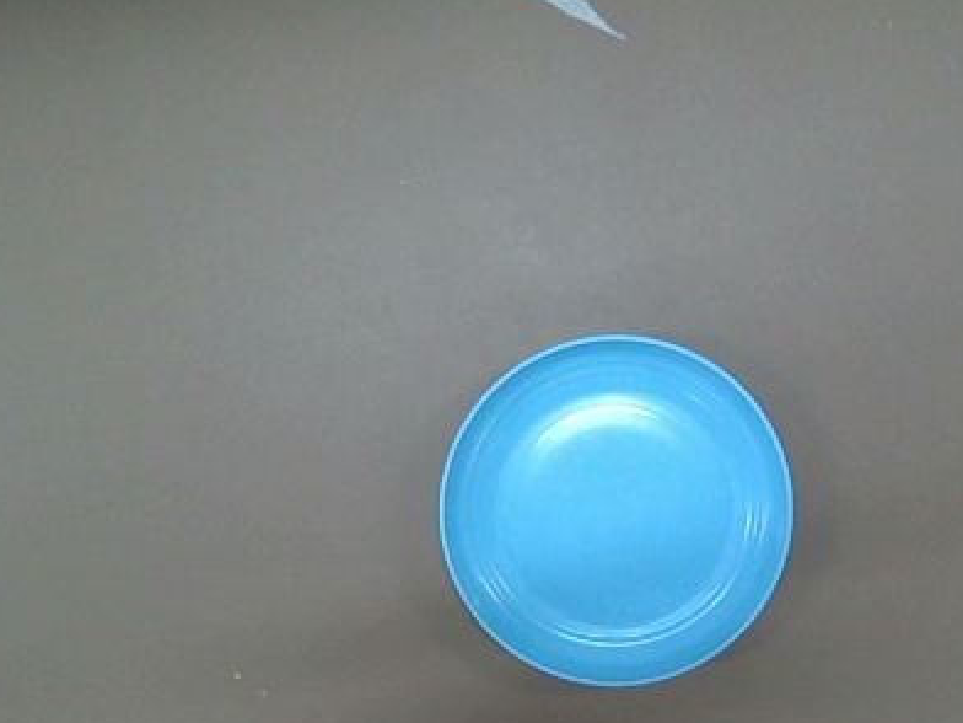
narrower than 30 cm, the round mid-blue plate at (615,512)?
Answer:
yes
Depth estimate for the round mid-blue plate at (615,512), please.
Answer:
55.2 cm
